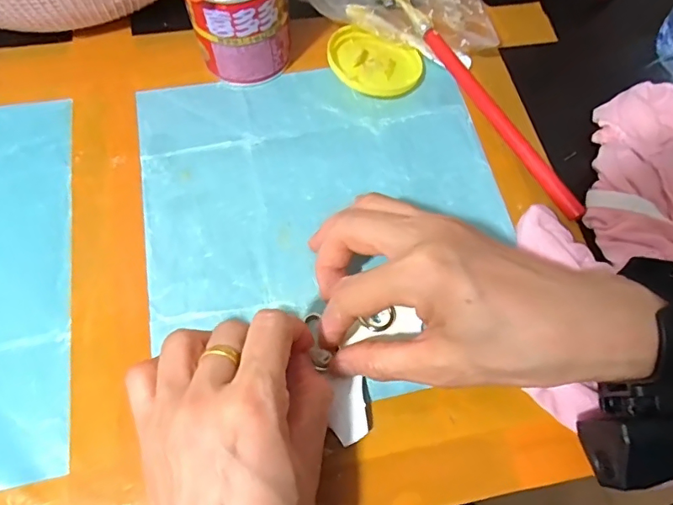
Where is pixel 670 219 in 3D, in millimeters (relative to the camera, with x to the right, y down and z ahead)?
(194, -19, 289)

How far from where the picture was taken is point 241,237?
30.1 centimetres

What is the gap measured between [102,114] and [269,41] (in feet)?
0.41

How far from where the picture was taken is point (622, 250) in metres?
0.29

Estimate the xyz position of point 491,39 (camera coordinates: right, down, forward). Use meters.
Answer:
(0.108, -0.148, 0.345)

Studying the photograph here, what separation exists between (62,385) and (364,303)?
169 millimetres

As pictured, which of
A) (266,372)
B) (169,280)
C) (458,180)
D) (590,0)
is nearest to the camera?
(266,372)

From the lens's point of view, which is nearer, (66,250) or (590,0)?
(66,250)

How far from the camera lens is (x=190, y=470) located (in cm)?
18.6

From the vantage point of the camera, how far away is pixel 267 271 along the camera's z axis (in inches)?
11.53

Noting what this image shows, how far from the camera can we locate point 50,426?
9.96 inches

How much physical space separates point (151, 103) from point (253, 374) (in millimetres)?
231

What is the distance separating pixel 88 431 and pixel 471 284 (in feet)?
0.67

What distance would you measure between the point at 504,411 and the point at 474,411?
1.5 cm

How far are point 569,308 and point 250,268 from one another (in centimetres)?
17.2

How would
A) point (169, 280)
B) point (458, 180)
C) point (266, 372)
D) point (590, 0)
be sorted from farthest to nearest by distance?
point (590, 0) > point (458, 180) > point (169, 280) > point (266, 372)

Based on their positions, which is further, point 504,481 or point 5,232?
point 5,232

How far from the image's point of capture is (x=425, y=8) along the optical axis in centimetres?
36.5

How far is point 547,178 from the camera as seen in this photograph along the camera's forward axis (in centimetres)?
31.3

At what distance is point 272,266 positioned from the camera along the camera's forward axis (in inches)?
11.58

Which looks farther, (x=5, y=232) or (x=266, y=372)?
(x=5, y=232)

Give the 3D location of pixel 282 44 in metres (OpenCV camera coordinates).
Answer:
(-0.037, -0.142, 0.338)

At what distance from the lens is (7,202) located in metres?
0.30
